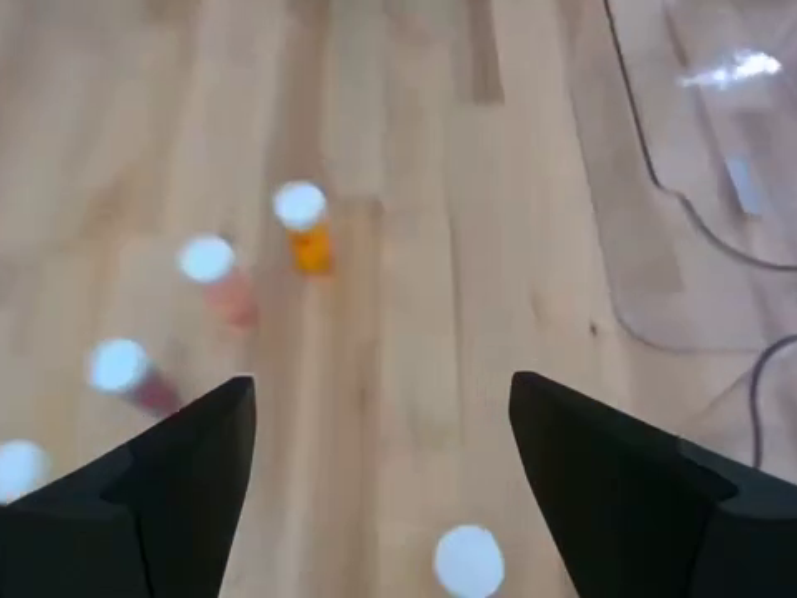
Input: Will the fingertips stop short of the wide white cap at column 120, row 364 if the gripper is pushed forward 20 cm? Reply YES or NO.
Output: NO
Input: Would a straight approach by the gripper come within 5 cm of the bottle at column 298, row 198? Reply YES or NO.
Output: YES
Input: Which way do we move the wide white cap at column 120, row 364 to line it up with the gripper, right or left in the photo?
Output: right
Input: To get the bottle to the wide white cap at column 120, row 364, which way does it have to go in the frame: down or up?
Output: down
